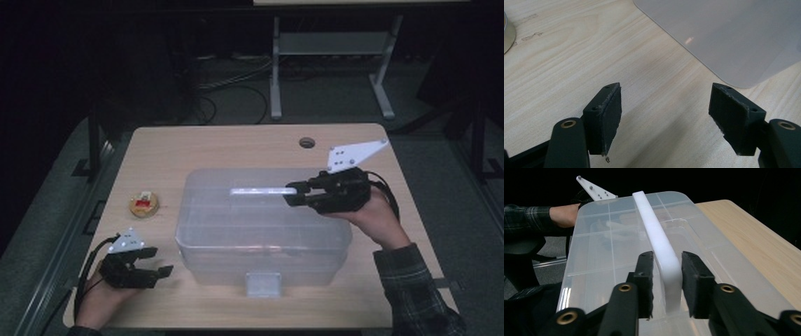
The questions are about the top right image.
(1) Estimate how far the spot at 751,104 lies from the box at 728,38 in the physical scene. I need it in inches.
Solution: About 4.9 inches apart.
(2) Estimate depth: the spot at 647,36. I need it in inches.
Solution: Its depth is about 6.3 inches.
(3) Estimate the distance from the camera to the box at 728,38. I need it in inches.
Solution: About 6.8 inches.
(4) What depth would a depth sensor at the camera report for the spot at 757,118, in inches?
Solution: Approximately 2.6 inches.
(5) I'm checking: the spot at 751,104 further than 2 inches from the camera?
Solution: yes
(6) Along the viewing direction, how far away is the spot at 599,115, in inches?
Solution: I'd say 2.6 inches.
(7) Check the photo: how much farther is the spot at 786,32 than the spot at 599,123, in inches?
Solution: About 4.7 inches.
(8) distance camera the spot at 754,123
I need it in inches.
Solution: 2.7 inches, roughly.
